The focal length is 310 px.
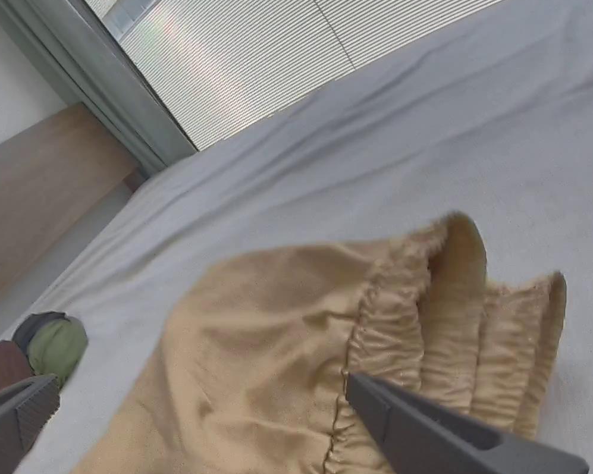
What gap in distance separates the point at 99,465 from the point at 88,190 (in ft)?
3.601

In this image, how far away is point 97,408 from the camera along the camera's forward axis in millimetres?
240

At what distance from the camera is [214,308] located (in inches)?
8.56

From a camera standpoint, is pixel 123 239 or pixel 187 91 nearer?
pixel 123 239

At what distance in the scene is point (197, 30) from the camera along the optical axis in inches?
37.11

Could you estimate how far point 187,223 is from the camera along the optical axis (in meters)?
0.513

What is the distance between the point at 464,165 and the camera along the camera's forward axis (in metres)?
0.273

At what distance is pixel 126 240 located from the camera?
2.108ft

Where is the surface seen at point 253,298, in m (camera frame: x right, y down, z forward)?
(-0.029, 0.042, 0.212)

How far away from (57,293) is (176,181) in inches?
18.82

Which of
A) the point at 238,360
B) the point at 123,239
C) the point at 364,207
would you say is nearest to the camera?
the point at 238,360

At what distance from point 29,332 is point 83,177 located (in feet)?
2.625

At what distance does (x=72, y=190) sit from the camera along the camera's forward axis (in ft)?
2.948

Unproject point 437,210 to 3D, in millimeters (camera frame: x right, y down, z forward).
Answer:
(113, -20, 248)

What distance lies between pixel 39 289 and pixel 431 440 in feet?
3.434

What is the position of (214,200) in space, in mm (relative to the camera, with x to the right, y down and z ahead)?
(-145, -65, 539)

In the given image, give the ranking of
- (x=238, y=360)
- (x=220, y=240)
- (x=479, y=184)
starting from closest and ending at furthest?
1. (x=238, y=360)
2. (x=479, y=184)
3. (x=220, y=240)

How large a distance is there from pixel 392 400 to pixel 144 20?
4.392ft

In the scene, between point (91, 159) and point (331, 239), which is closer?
point (331, 239)

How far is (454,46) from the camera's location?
1.827ft

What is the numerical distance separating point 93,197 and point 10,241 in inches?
14.37

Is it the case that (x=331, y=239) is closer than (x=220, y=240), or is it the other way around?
(x=331, y=239)

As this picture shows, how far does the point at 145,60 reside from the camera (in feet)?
3.340
